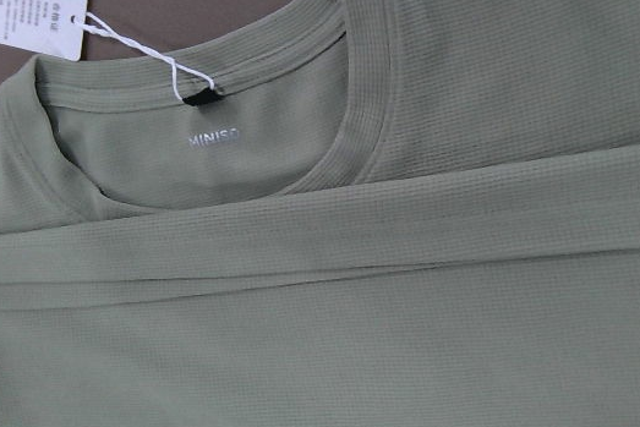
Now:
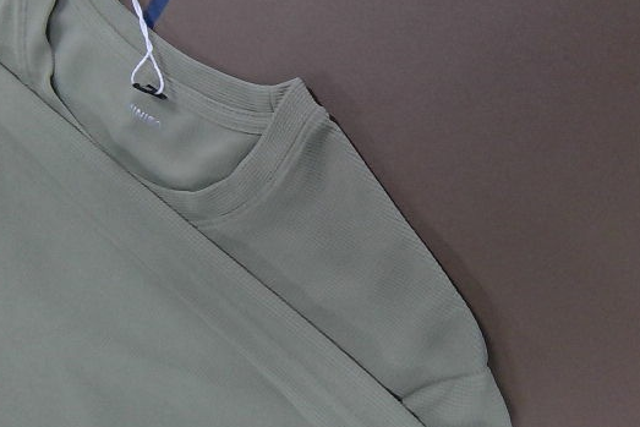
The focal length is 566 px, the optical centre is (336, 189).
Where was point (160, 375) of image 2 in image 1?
[7, 317]
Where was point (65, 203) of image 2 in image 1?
out of view
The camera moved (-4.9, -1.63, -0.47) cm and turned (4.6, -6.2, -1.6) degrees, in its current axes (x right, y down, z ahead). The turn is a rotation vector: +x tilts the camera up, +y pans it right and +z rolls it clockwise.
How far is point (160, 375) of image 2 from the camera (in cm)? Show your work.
In image 1: (7, 317)
Lens distortion: small
With the camera's turn undone = (7, 317) rotated by (-4.6, 6.2, 1.6) degrees = (75, 349)
Shift in x = 75 - 160 = -85 px
Pixels from centre = 75 - 336 = -261 px
Depth = (focal length * move right - pixels from centre * move ahead) / shift = (566 * (-4.9) - (-261) * (-0.47)) / (-85) = (-2773.4 - 122.67) / (-85) = -2896.07 / (-85) = 34.1 cm
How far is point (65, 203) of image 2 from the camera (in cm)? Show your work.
In image 1: out of view, so can't triangulate
Depth by eye ≈ 34.4 cm
